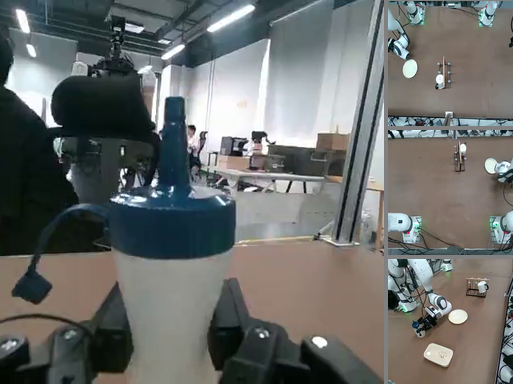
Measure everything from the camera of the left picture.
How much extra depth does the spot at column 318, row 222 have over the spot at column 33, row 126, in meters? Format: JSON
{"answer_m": 2.2}
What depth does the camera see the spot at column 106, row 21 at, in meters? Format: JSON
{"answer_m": 5.6}
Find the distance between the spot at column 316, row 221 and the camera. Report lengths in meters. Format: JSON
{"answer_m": 2.8}
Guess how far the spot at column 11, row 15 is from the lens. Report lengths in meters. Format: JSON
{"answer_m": 5.3}
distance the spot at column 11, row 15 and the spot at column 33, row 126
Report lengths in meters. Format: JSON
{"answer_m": 6.0}
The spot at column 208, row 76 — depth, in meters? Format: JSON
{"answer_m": 5.9}
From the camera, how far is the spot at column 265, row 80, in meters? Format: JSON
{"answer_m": 5.3}
